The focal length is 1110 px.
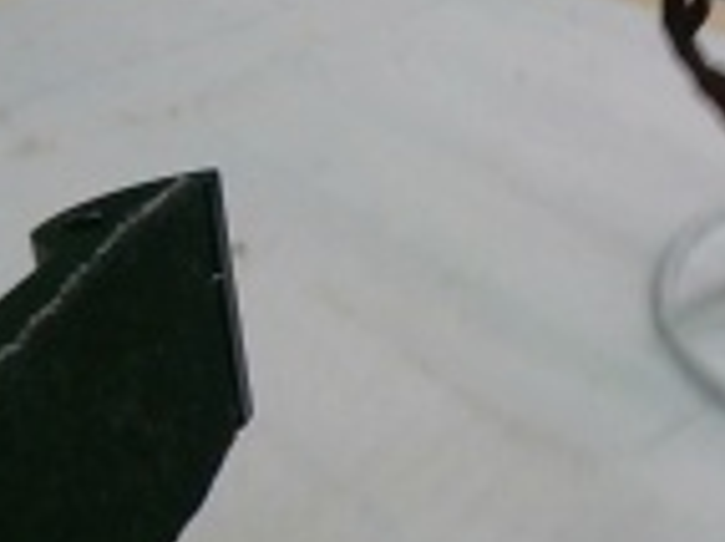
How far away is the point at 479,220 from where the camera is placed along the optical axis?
1.274 ft

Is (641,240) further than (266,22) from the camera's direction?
No

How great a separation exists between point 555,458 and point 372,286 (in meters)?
0.097

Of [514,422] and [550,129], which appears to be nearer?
[514,422]

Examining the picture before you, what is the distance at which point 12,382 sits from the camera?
0.235ft

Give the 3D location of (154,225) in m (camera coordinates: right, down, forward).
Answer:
(-0.015, -0.004, 0.088)

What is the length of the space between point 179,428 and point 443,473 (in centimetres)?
21.2

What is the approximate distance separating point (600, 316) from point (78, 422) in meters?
0.273

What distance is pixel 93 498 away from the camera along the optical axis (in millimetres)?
81

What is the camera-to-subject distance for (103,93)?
508mm

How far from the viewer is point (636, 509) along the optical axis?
275 millimetres

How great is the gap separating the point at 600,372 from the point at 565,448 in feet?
0.103

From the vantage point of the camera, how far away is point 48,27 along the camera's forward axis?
0.577 m

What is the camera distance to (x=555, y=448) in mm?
296

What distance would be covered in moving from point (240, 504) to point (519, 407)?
0.249 feet

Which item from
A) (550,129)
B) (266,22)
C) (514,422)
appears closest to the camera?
(514,422)

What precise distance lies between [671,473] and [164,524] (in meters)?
0.216

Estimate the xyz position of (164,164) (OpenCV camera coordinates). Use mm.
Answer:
(-72, -42, 450)

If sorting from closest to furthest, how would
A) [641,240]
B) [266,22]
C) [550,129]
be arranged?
[641,240] → [550,129] → [266,22]

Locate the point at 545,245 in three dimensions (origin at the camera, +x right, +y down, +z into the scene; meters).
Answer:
(0.062, -0.008, 0.372)

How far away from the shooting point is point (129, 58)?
536mm

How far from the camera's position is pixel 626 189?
1.286 ft
